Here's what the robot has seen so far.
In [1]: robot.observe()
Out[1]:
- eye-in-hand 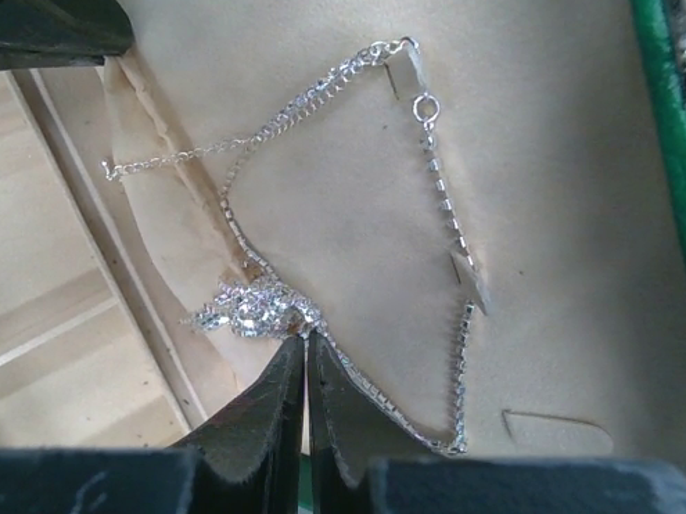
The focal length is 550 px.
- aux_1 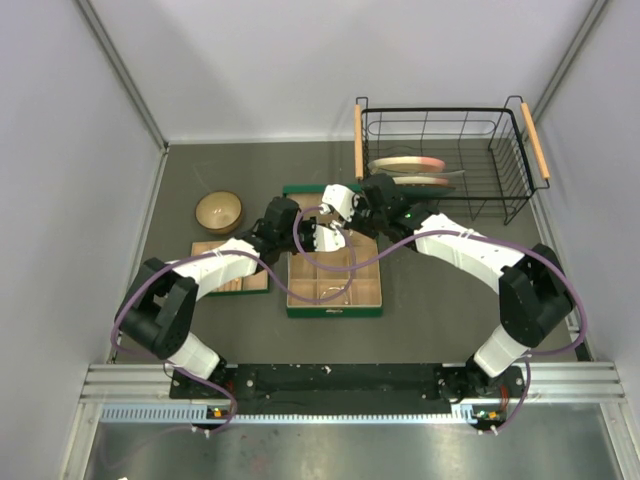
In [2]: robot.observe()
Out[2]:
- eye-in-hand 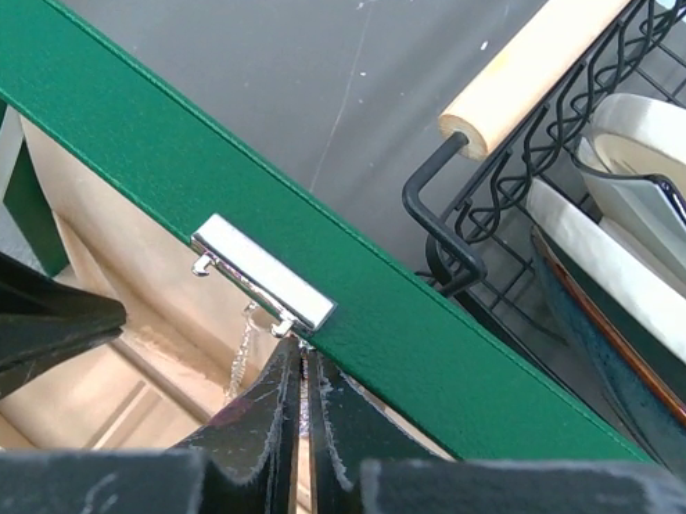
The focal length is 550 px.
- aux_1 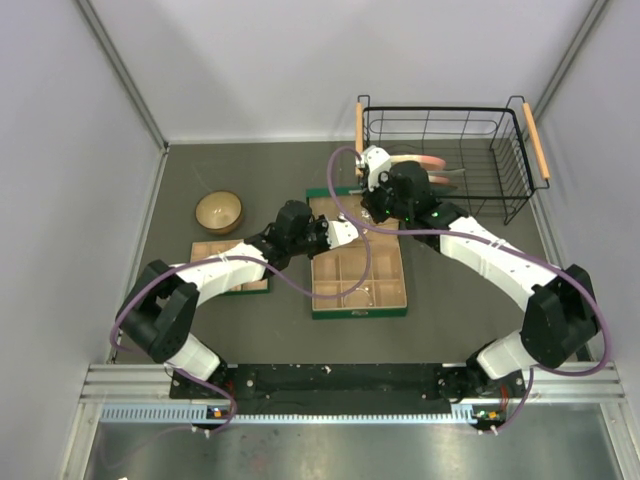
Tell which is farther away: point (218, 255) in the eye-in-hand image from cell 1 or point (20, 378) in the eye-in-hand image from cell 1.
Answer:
Point (20, 378) in the eye-in-hand image from cell 1
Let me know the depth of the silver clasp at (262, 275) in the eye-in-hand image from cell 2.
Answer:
124 mm
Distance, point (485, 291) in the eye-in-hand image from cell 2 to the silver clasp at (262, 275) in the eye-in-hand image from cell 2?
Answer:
230 mm
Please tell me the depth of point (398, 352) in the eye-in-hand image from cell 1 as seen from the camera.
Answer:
130 mm
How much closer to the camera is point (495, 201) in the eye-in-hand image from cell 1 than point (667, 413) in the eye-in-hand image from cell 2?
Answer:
52 mm
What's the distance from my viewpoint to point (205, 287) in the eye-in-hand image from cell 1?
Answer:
166 mm
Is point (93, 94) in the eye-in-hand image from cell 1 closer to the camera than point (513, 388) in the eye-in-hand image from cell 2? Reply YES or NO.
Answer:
NO
